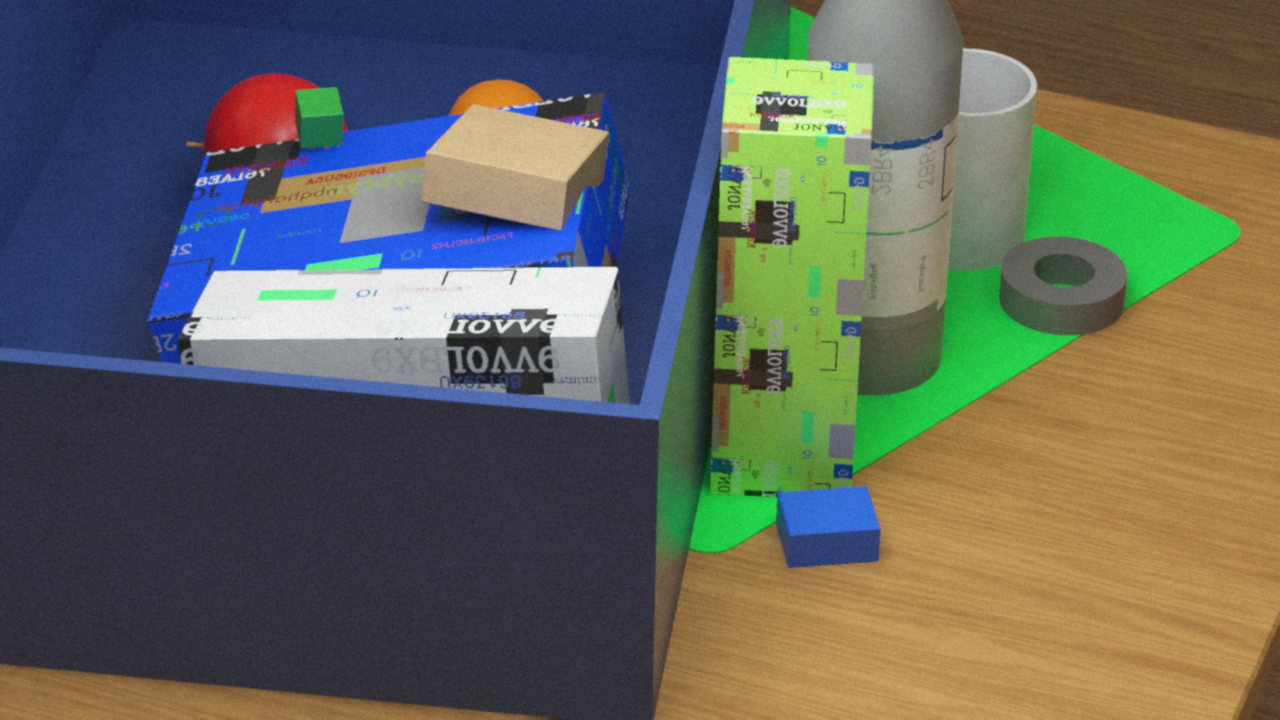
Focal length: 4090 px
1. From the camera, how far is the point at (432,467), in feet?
6 feet
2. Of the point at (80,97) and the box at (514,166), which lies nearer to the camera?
the box at (514,166)
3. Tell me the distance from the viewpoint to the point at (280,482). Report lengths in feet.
6 feet
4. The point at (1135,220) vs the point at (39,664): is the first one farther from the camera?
yes
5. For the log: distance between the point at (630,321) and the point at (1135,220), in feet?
1 foot
